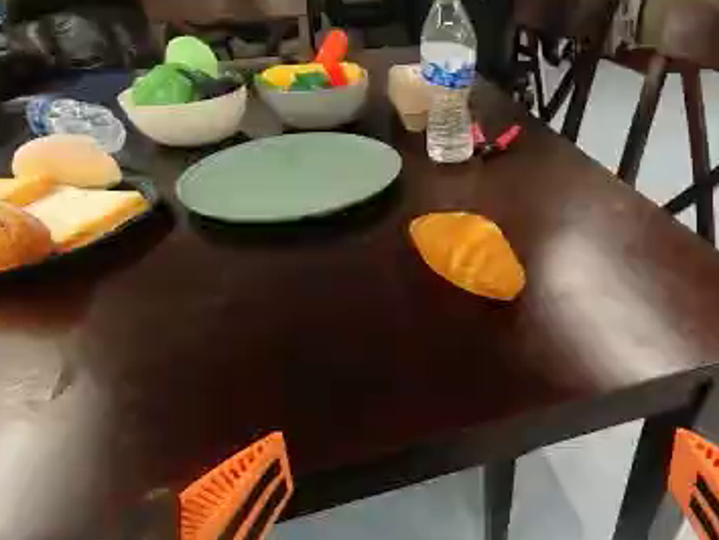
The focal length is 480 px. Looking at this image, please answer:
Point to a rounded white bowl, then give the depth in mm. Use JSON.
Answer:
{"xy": [187, 122], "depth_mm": 765}

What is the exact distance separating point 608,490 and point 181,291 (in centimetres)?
90.8

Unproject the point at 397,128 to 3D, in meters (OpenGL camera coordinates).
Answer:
(0.063, 0.215, -0.799)

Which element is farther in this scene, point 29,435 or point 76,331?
point 76,331

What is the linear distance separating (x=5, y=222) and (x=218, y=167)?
0.245 metres

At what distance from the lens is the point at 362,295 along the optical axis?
430 mm

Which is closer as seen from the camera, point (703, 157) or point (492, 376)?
point (492, 376)

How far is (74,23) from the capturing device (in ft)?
9.524

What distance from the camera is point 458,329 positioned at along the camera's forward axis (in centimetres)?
36.9

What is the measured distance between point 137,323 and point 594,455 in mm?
955

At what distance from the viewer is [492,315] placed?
37.6 centimetres

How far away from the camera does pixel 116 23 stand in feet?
9.485

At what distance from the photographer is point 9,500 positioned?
306 millimetres

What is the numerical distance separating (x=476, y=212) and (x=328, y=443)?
1.069 feet

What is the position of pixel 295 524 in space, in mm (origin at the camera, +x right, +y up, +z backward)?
(-134, -520, -983)

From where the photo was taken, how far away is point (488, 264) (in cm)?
38.5

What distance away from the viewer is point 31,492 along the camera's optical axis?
309 mm

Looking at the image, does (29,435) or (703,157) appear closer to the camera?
(29,435)

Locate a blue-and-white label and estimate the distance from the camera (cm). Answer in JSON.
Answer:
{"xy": [445, 74], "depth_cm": 60.3}

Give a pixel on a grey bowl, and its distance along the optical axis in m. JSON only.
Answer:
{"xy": [321, 108], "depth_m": 0.774}
